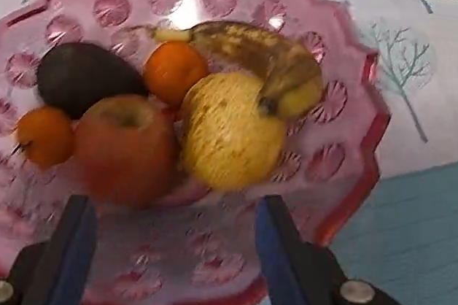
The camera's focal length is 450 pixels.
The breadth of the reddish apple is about 6.2 centimetres.
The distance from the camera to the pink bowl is 23.1 centimetres.
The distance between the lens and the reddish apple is 25.2 centimetres.
